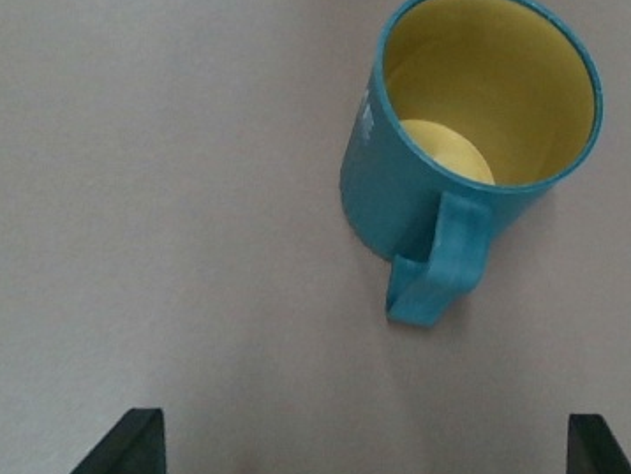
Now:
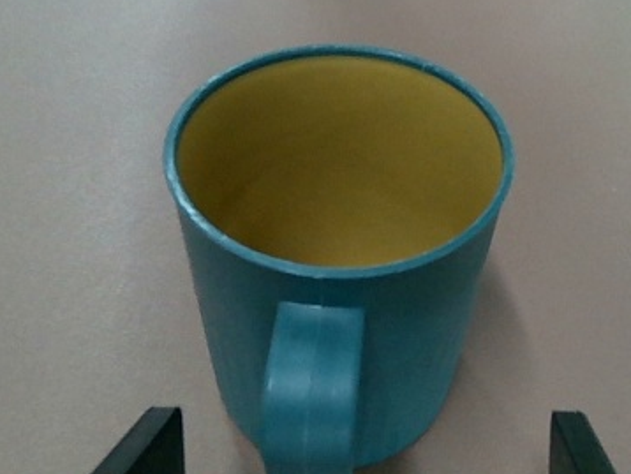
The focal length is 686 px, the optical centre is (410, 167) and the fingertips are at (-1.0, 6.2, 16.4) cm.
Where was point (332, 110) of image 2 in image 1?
[468, 25]
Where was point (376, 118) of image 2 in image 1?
[497, 37]
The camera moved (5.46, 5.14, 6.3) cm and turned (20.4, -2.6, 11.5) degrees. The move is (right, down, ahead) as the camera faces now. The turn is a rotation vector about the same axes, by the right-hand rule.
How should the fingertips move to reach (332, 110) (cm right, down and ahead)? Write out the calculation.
Same point in image 1: (468, 25)
Lens distortion: small
Corrected for the turn = (468, 25) rotated by (-20.4, 2.6, -11.5) degrees = (494, 258)
Parallax in x = 494 - 332 = 162 px
Pixels from centre = 494 - 410 = 84 px
Depth = (focal length * move right - pixels from centre * move ahead) / parallax = (686 * 5.46 - 84 * 6.3) / 162 = (3745.56 - 529.2) / 162 = 3216.36 / 162 = 19.9 cm
Right of the camera = (x - centre x) * depth / focal length = (332 - 410) * 19.9 / 686 = -2.3 cm
Down from the camera = (y - centre y) * depth / focal length = (110 - 167) * 19.9 / 686 = -1.7 cm
From the fingertips = (right, down, depth) - fingertips = (-2.3, -1.7, 19.9) - (-1.0, 6.2, 16.4) = (-1.3, -7.9, 3.5) cm
Would closing now pinch that exact spot? no
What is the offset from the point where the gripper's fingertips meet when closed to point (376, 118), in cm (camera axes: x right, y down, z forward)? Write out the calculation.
Same point in image 1: (497, 37)
Lens distortion: small
Corrected for the turn = (497, 37) rotated by (-20.4, 2.6, -11.5) degrees = (525, 264)
Parallax in x = 525 - 376 = 149 px
Pixels from centre = 525 - 410 = 115 px
Depth = (focal length * move right - pixels from centre * move ahead) / parallax = (686 * 5.46 - 115 * 6.3) / 149 = (3745.56 - 724.5) / 149 = 3021.06 / 149 = 20.3 cm
Right of the camera = (x - centre x) * depth / focal length = (376 - 410) * 20.3 / 686 = -1.0 cm
Down from the camera = (y - centre y) * depth / focal length = (118 - 167) * 20.3 / 686 = -1.4 cm
From the fingertips = (right, down, depth) - fingertips = (-1.0, -1.4, 20.3) - (-1.0, 6.2, 16.4) = (0.0, -7.6, 3.9) cm
Would closing now pinch that exact spot? no
